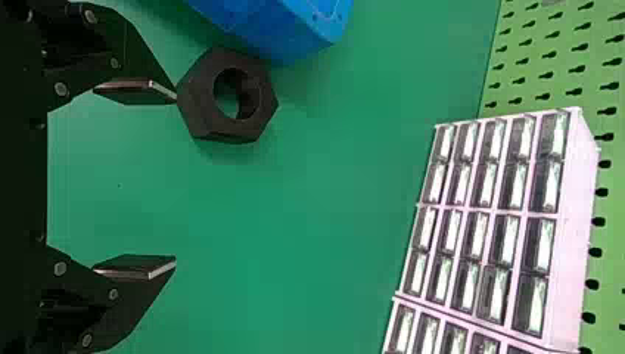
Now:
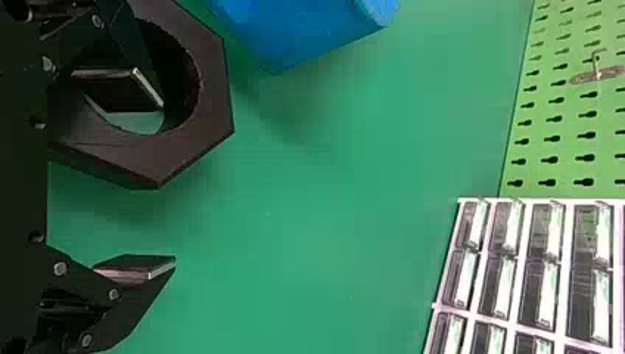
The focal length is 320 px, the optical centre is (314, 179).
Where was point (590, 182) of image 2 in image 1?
[547, 96]
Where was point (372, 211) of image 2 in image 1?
[360, 143]
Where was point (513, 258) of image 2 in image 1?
[469, 164]
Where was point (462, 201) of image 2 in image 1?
[437, 126]
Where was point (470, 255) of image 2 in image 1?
[440, 166]
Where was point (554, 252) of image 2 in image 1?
[496, 155]
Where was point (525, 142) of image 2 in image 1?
[501, 67]
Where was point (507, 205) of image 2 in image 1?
[467, 126]
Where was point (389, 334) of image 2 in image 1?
[382, 223]
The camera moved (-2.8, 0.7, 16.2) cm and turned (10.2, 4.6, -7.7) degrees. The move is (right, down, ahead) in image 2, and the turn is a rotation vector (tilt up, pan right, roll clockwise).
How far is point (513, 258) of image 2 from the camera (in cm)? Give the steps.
Same point in image 1: (469, 164)
Lens distortion: small
Without the rotation = (469, 164) rotated by (-10.2, -4.6, 7.7) degrees = (437, 239)
Disparity in x = 437 - 513 = -76 px
Pixels from centre = 437 - 314 = 123 px
Depth = (focal length × move right - pixels from centre × move ahead) / disparity = (320 × (-2.8) - 123 × 16.2) / (-76) = (-896 - 1992.6) / (-76) = -2888.6 / (-76) = 38.0 cm
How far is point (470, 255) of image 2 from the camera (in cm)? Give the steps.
Same point in image 1: (440, 166)
Lens distortion: small
Without the rotation = (440, 166) rotated by (-10.2, -4.6, 7.7) degrees = (409, 238)
Disparity in x = 409 - 470 = -61 px
Pixels from centre = 409 - 314 = 95 px
Depth = (focal length × move right - pixels from centre × move ahead) / disparity = (320 × (-2.8) - 95 × 16.2) / (-61) = (-896 - 1539) / (-61) = -2435 / (-61) = 39.9 cm
